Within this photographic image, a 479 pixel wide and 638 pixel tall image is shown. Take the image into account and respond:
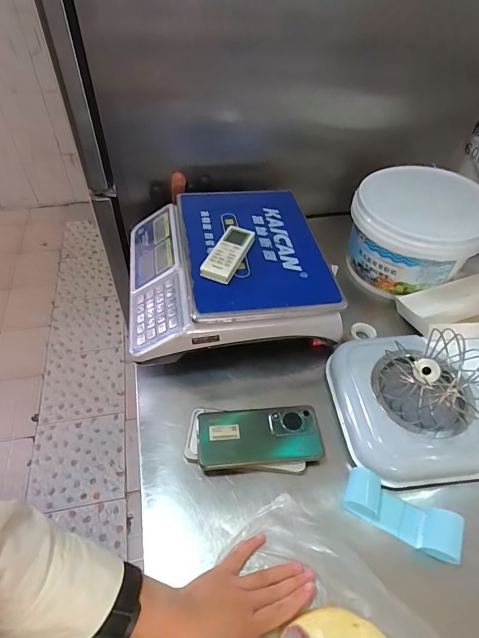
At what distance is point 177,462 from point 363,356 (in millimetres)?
309

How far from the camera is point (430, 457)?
0.498 meters

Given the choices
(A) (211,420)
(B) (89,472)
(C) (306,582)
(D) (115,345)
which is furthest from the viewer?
(D) (115,345)

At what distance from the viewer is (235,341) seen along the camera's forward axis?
0.582 meters

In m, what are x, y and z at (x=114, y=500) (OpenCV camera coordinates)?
(-0.382, 0.558, 1.192)

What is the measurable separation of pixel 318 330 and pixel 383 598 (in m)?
0.335

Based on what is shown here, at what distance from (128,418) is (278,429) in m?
0.952

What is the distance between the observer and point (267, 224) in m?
0.686

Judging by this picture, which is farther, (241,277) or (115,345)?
(115,345)

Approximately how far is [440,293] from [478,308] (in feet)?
0.264

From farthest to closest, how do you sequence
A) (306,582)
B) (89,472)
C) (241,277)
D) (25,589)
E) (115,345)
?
1. (115,345)
2. (89,472)
3. (241,277)
4. (306,582)
5. (25,589)

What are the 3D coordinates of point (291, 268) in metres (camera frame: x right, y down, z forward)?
(0.083, -0.080, 0.615)

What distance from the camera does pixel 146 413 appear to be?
1.867 feet

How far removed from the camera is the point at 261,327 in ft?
1.876

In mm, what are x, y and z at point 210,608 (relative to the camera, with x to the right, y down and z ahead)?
(-29, 289, 389)

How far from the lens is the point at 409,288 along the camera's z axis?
69.6 centimetres

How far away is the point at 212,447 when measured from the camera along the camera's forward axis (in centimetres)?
51.5

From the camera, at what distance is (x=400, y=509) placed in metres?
0.488

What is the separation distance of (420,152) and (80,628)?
3.766 feet

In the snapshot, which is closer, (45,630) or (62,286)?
(45,630)

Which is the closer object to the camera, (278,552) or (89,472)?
(278,552)

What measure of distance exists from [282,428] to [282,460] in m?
0.044

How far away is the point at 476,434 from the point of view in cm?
50.2
